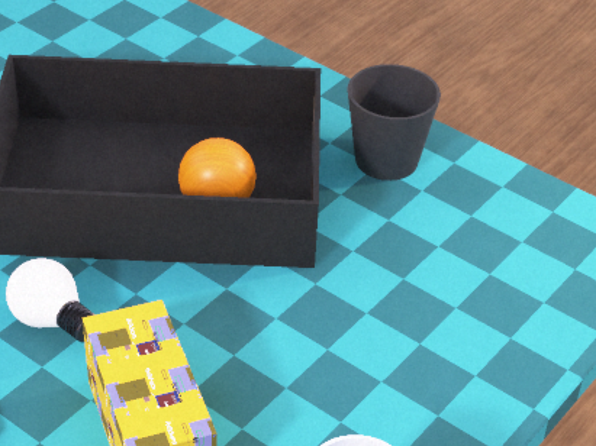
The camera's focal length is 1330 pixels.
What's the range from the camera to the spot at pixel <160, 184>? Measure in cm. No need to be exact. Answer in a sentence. Its depth is about 126 cm.
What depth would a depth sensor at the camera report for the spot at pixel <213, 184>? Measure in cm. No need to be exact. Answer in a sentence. It's about 118 cm away.
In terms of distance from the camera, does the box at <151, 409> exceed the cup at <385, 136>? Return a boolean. false
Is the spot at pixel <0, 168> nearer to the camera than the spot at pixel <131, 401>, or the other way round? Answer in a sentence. That would be the spot at pixel <131, 401>.
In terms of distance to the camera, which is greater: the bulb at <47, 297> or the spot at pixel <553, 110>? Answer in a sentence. The more distant is the spot at pixel <553, 110>.
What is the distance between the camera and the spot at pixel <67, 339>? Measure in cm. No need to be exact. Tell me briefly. About 111 cm from the camera.
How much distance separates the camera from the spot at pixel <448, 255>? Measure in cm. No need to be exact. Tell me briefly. Close to 120 cm.
